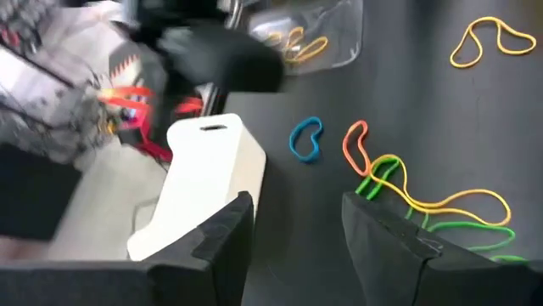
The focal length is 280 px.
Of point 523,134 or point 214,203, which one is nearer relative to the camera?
point 523,134

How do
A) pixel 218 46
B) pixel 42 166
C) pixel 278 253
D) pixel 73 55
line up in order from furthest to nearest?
pixel 73 55 > pixel 42 166 > pixel 278 253 > pixel 218 46

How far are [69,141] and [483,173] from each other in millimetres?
3182

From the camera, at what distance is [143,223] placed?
1717 millimetres

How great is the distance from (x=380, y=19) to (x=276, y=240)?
1.197 feet

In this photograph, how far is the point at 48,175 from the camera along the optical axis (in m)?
2.106

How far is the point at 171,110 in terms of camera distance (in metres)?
0.220

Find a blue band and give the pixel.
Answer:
(306, 139)

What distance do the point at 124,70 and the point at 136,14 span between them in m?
3.088

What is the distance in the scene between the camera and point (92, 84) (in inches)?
114.65

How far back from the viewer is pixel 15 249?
227.7 centimetres

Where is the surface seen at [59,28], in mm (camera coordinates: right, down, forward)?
(-3006, -1783, 3817)

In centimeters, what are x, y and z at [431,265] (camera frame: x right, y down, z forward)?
(3.2, 2.3, 5.6)

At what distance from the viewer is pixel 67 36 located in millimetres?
3874

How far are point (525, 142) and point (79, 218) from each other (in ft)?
8.349

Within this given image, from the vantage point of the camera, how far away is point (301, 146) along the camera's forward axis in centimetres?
39.2

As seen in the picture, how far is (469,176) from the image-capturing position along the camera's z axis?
280 millimetres

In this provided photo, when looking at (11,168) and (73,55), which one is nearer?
(11,168)
